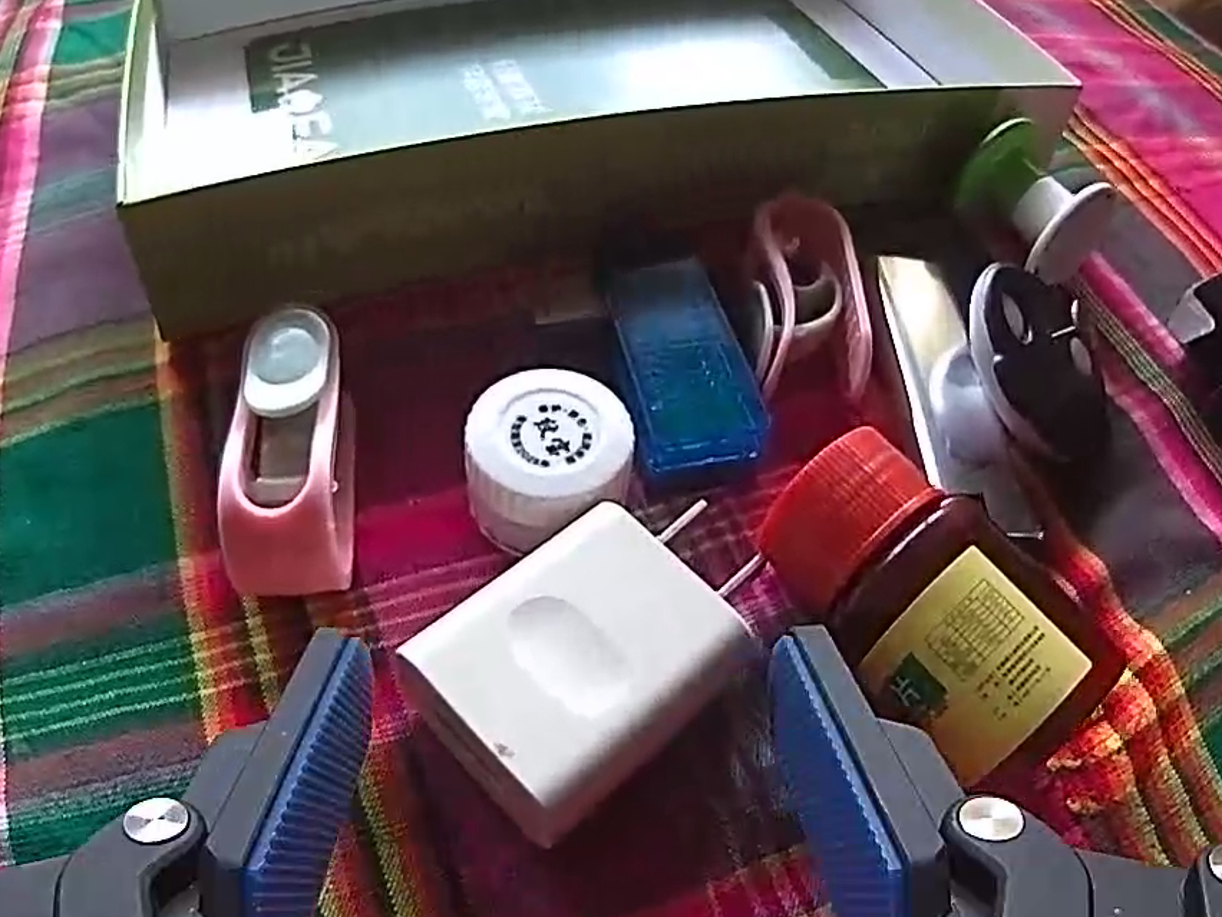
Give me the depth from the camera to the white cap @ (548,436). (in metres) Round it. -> 0.14 m.
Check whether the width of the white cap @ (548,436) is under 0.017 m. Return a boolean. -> False
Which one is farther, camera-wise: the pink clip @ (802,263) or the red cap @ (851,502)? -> The pink clip.
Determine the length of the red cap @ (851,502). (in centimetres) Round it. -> 3 cm.
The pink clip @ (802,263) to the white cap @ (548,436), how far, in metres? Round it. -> 0.07 m.
